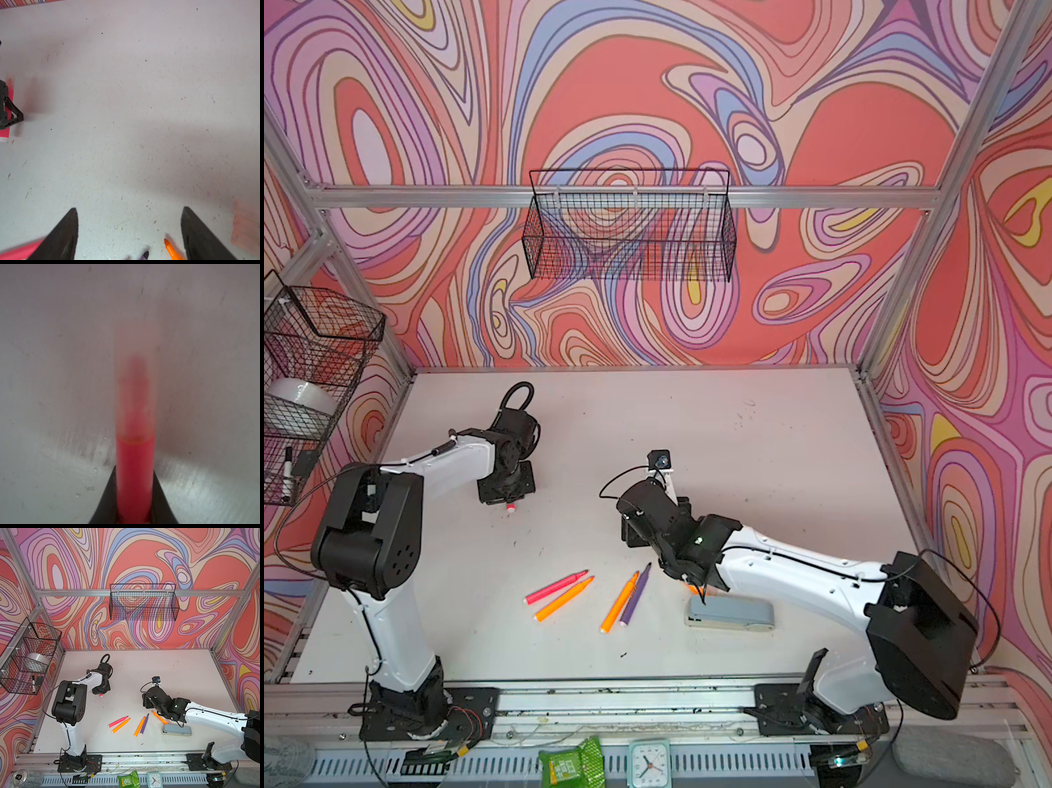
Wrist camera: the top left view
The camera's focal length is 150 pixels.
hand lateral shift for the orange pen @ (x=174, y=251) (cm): right 5.9
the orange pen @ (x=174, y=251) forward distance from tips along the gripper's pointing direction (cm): 4.0
